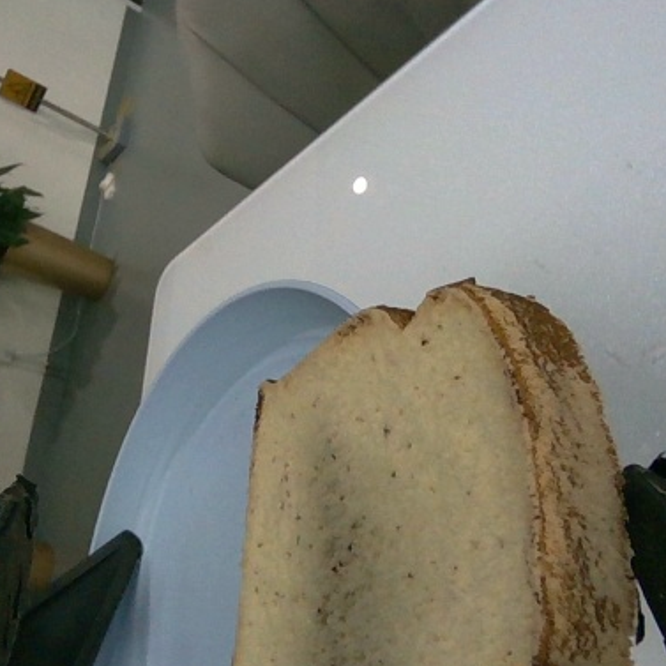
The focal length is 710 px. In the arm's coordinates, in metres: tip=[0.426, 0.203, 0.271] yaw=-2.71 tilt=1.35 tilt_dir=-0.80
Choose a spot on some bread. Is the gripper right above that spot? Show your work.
Bread: at (428, 536)
Spot straight below the gripper: (422, 530)
Gap right in the picture ~ 0.001 m
Gap up in the picture ~ 0.000 m
Picture right, in the arm's axes = (cos(yaw), sin(yaw)) = (cos(-2.71), sin(-2.71)) = (-0.908, -0.418)
Picture up, in the arm's axes = (-sin(yaw), cos(yaw)) = (0.418, -0.908)
Move = gap right * picture right + gap up * picture up = 0.001 * (-0.908, -0.418) + 0.000 * (0.418, -0.908) = (-0.001, 0.000) m
Target = tip + move = (0.426, 0.203) + (-0.001, 0.000) = (0.425, 0.203) m
Distance to move = sqrt((-0.001)**2 + 0.000**2) = 0.001 m
Lined up (within 0.02 m)? 0.001 < 0.02, so yes
